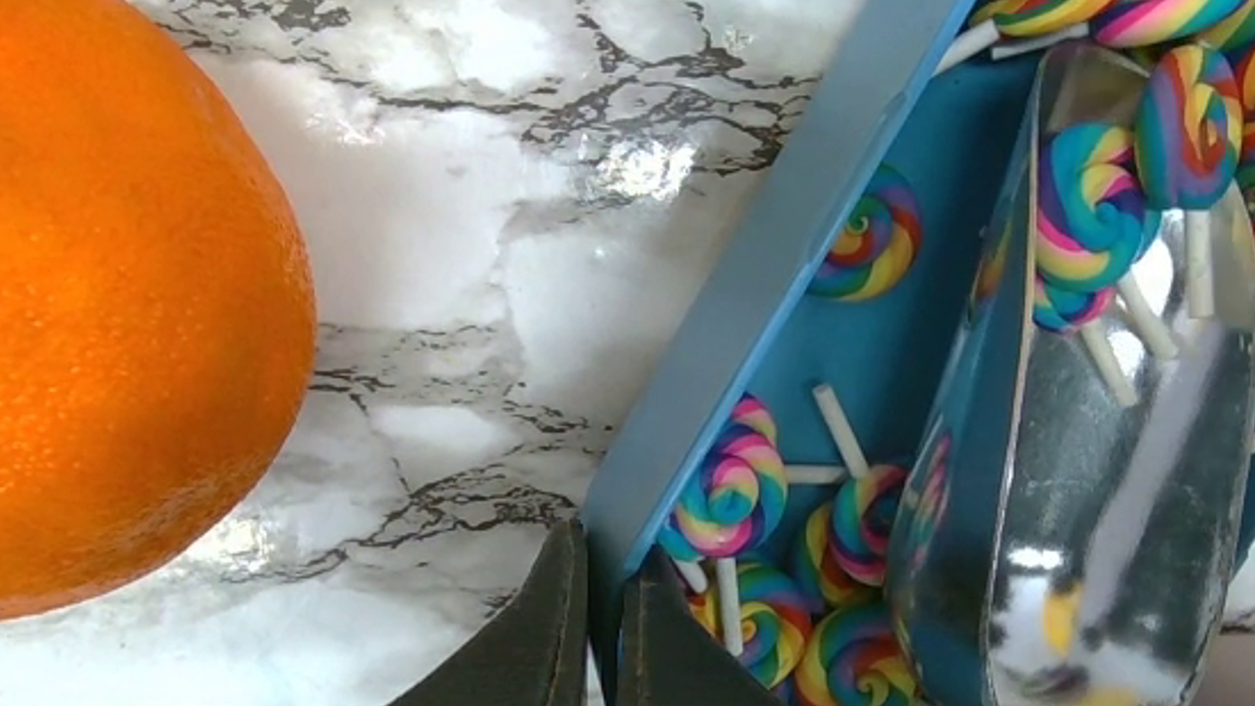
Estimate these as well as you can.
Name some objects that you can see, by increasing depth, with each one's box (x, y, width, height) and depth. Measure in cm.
- rainbow lollipop: [1134, 46, 110, 271], 13.0 cm
- rainbow lollipop: [1032, 278, 105, 130], 13.5 cm
- rainbow lollipop: [656, 394, 132, 260], 14.7 cm
- rainbow lollipop: [809, 166, 113, 135], 15.3 cm
- rainbow lollipop: [690, 560, 123, 132], 15.9 cm
- rainbow lollipop: [829, 465, 78, 123], 16.0 cm
- rainbow lollipop: [790, 501, 85, 114], 16.3 cm

